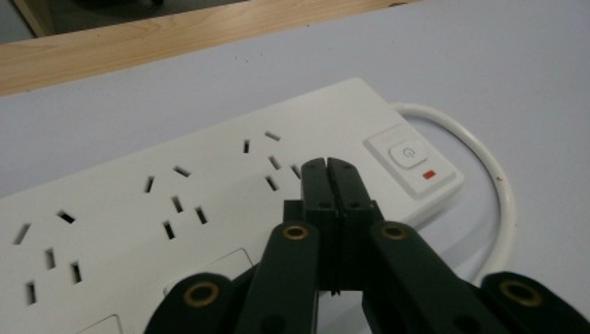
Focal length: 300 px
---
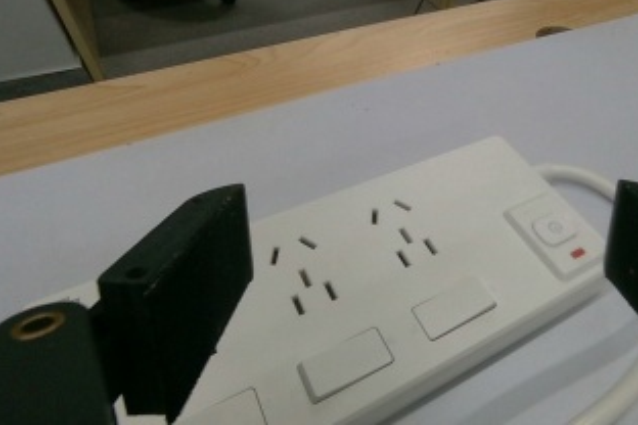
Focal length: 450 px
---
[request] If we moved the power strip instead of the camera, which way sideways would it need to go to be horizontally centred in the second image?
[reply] left
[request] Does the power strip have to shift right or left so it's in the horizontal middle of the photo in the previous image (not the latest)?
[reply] right
